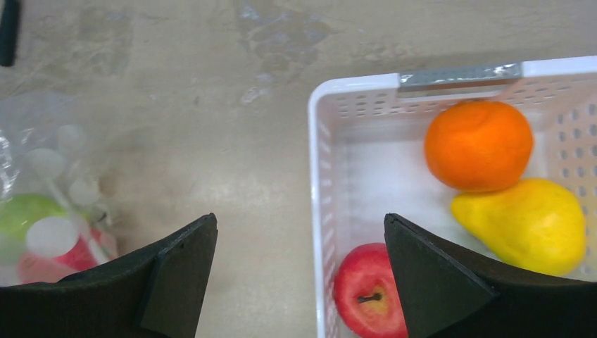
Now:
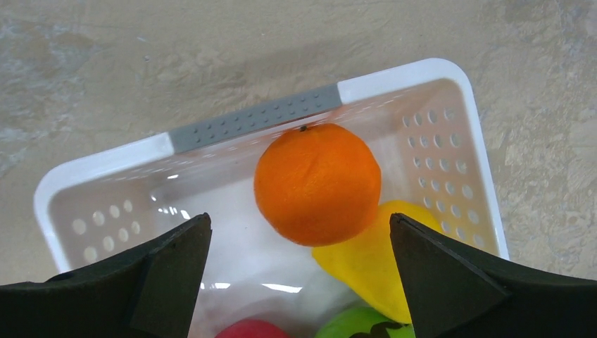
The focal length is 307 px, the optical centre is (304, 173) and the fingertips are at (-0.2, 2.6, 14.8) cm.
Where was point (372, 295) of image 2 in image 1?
[503, 239]
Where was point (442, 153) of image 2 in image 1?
[595, 140]
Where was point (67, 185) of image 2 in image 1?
[333, 91]
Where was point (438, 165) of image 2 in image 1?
[587, 152]
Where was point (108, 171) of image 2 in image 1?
[359, 87]
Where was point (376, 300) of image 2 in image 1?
[507, 244]
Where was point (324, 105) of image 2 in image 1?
[510, 75]
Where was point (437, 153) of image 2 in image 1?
[588, 142]
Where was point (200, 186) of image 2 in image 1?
[374, 137]
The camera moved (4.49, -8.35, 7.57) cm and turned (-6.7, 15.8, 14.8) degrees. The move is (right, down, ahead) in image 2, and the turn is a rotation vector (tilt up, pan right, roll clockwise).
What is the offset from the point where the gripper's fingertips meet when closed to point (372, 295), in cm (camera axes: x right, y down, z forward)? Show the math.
Match in image 1: (503, 239)
Lens distortion: small
With the camera's turn undone = (503, 239) rotated by (6.7, -15.8, -14.8) degrees = (402, 161)
Shift in y = 161 − 295 = -134 px
Pixels from centre = 161 − 173 = -12 px
Depth = (focal length × move down − pixels from centre × move ahead) / shift = (307 × (-8.35) − (-12) × 7.57) / (-134) = (-2563.45 − (-90.84)) / (-134) = -2472.61 / (-134) = 18.5 cm
Right of the camera = (x − centre x) × depth / focal length = (372 − 304) × 18.5 / 307 = 4.1 cm
Down from the camera = (y − centre y) × depth / focal length = (295 − 173) × 18.5 / 307 = 7.4 cm
From the fingertips = (right, down, depth) − fingertips = (4.1, 7.4, 18.5) − (-0.2, 2.6, 14.8) = (4.3, 4.8, 3.7) cm
Between the fingers? no
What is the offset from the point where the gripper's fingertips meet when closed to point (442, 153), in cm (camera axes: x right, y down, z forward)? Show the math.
Match in image 1: (595, 140)
Lens distortion: small
With the camera's turn undone = (595, 140) rotated by (6.7, -15.8, -14.8) degrees = (453, 60)
Shift in y = 60 − 153 = -93 px
Pixels from centre = 60 − 173 = -113 px
Depth = (focal length × move down − pixels from centre × move ahead) / shift = (307 × (-8.35) − (-113) × 7.57) / (-93) = (-2563.45 − (-855.41)) / (-93) = -1708.04 / (-93) = 18.4 cm
Right of the camera = (x − centre x) × depth / focal length = (442 − 304) × 18.4 / 307 = 8.3 cm
Down from the camera = (y − centre y) × depth / focal length = (153 − 173) × 18.4 / 307 = -1.2 cm
From the fingertips = (right, down, depth) − fingertips = (8.3, -1.2, 18.4) − (-0.2, 2.6, 14.8) = (8.5, -3.8, 3.6) cm
Between the fingers? no
